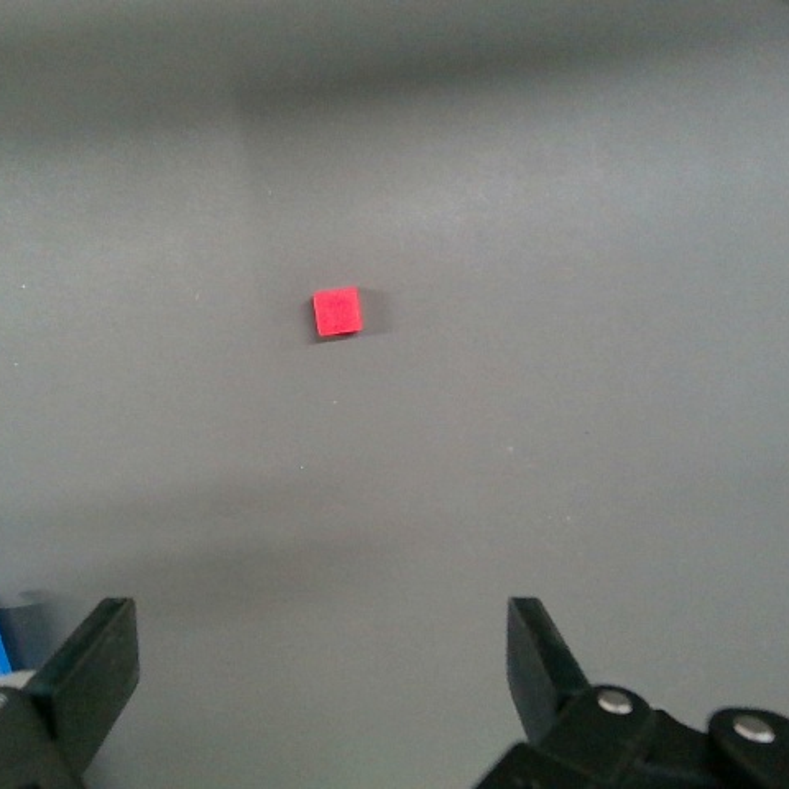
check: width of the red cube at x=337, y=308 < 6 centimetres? Yes
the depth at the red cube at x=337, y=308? 53.8 centimetres
